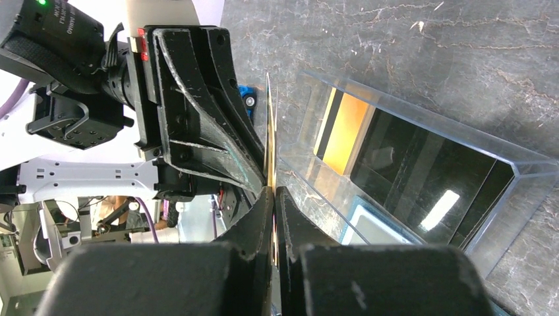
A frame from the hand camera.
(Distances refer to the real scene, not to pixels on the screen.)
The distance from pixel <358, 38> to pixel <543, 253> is 231 mm.
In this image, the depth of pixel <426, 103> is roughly 228 mm.
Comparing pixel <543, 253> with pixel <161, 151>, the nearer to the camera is pixel <543, 253>.
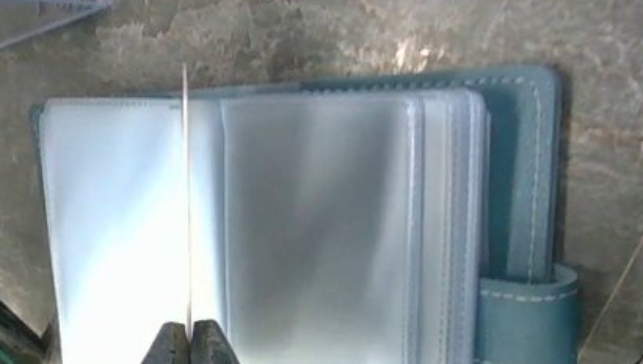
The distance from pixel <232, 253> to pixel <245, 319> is 17 mm.
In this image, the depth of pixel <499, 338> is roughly 151 mm.
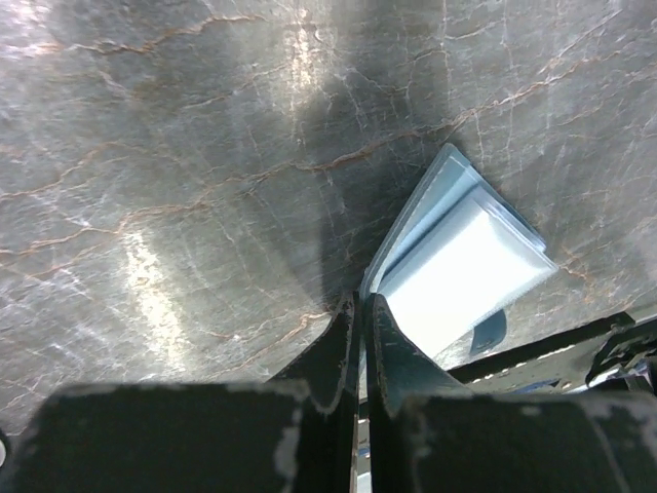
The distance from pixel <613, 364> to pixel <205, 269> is 444 mm.
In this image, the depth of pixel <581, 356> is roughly 413 mm.
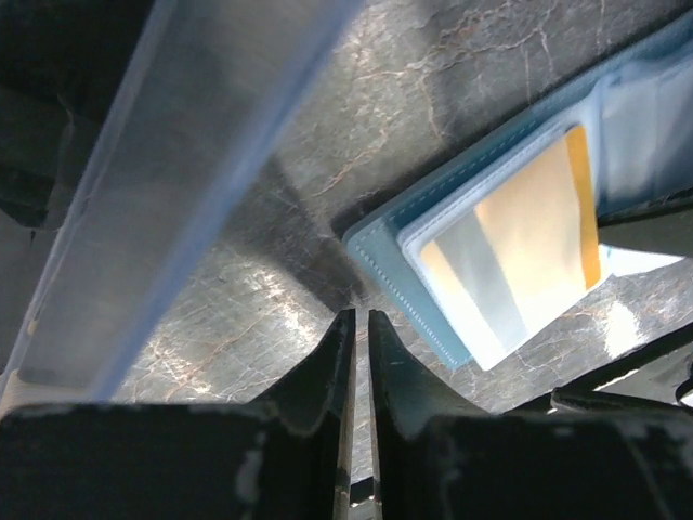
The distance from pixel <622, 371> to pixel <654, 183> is 186 mm.
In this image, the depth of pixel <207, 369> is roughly 152 mm.
